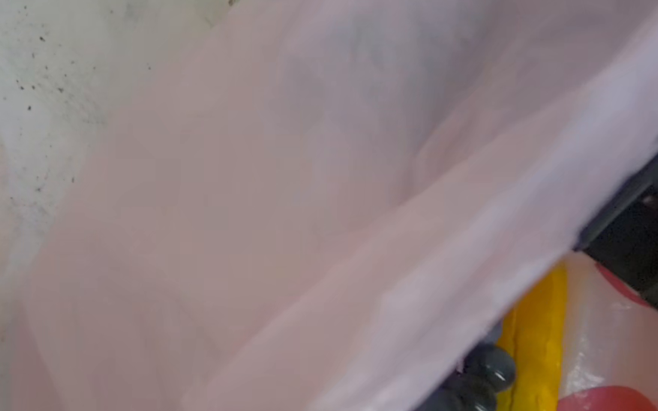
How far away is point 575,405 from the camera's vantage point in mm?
264

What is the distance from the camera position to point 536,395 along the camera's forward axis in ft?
0.740

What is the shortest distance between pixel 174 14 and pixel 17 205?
3.78 inches

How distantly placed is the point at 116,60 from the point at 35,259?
0.246 ft

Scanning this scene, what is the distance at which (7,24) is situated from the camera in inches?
5.80

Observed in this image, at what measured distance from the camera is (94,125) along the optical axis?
16.3 cm

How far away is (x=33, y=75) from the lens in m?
0.150

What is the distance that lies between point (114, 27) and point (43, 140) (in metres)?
0.051

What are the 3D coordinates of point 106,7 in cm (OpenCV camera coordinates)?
(-8.1, -6.9, 17.4)

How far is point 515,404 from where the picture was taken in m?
0.223

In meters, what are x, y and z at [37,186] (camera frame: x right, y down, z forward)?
(-0.093, -0.007, 0.145)

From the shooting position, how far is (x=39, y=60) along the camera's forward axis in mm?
153

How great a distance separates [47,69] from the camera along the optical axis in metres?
0.154
